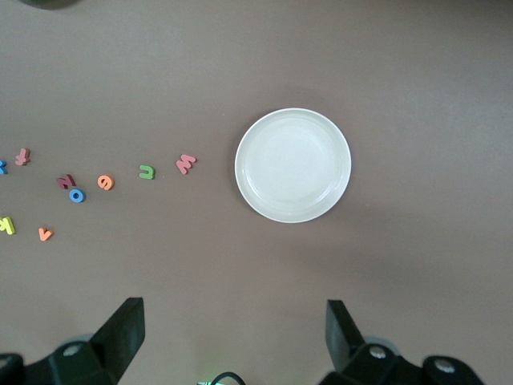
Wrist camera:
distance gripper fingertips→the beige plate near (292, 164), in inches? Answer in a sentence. The gap from the gripper tips to the beige plate is around 16.0 in.
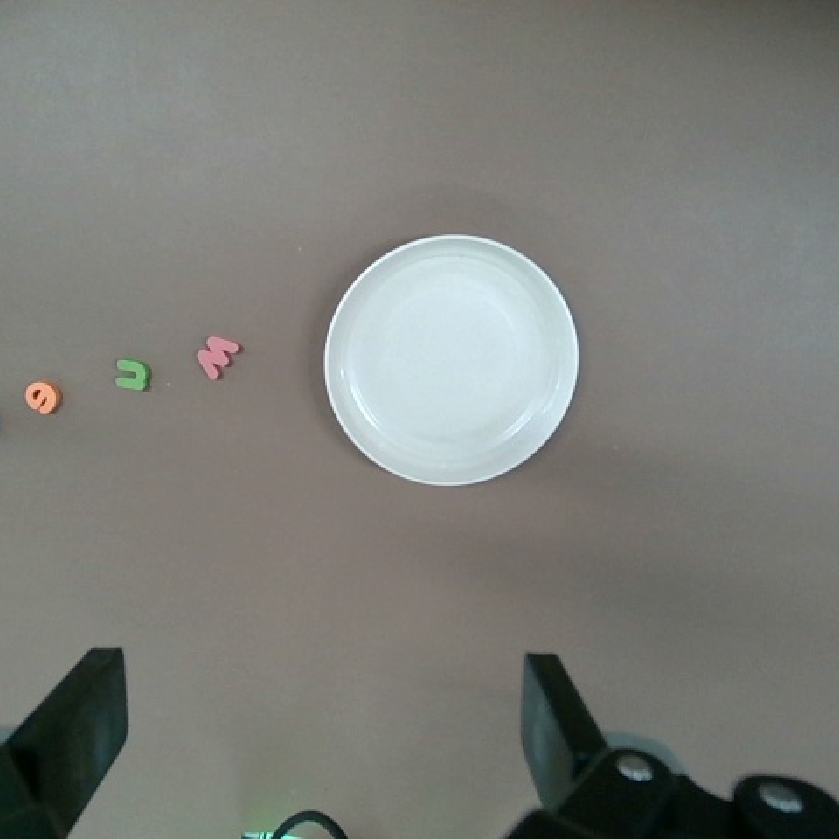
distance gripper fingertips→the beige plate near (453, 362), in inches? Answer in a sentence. The gap from the gripper tips to the beige plate is around 16.0 in.
